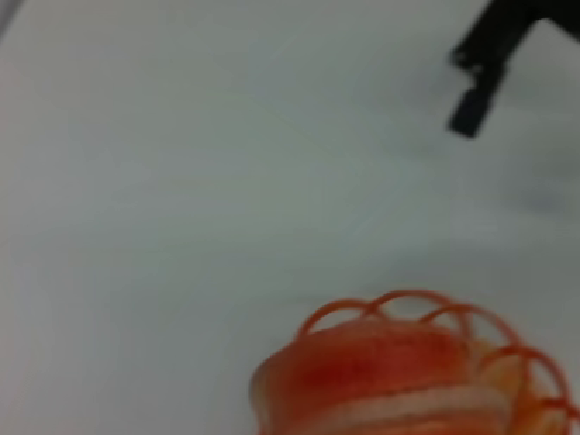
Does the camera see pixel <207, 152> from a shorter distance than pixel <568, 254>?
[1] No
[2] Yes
1
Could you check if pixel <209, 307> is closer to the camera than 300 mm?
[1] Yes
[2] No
2
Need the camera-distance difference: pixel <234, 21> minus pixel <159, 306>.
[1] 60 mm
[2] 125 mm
2
